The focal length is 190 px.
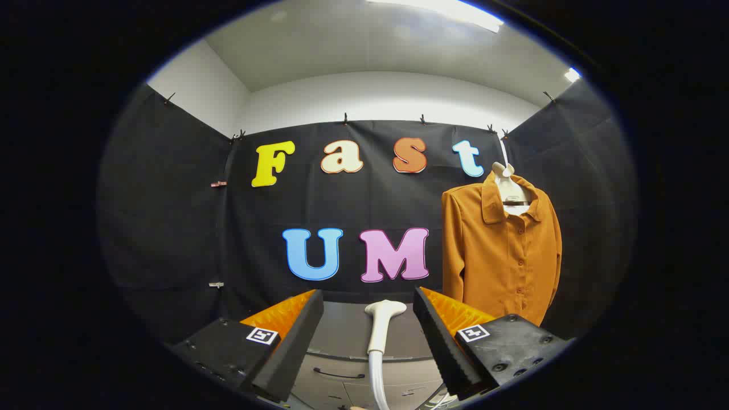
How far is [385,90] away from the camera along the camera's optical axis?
1165mm

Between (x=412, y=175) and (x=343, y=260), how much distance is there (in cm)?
63.8

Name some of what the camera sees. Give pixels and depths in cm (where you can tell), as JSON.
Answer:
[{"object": "black cloth", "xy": [171, 228]}, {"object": "white wall", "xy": [387, 97], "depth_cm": 114.7}, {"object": "ceiling light", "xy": [450, 8]}, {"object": "orange shirt", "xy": [501, 256], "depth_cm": 37.8}, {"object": "white garment steamer", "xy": [380, 330], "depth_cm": 33.7}, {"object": "grey cabinet", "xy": [342, 333], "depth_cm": 35.5}]

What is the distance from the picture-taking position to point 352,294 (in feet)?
2.839

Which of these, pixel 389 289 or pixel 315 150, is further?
pixel 315 150

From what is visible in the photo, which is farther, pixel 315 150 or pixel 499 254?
pixel 315 150

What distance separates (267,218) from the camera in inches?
36.60

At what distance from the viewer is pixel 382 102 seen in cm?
113.2

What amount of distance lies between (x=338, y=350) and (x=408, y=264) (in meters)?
0.664

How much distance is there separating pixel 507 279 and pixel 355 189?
82.6 cm

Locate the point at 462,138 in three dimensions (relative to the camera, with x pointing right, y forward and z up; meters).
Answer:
(0.632, 1.047, 0.570)

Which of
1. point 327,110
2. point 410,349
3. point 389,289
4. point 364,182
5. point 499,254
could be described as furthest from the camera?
point 327,110

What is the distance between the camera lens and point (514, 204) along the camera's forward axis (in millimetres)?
416

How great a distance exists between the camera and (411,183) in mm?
978

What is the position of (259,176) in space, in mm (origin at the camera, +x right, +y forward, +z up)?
(-654, 970, 252)

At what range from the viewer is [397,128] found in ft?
3.455

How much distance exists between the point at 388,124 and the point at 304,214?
80.6 cm

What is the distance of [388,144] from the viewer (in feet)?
3.366
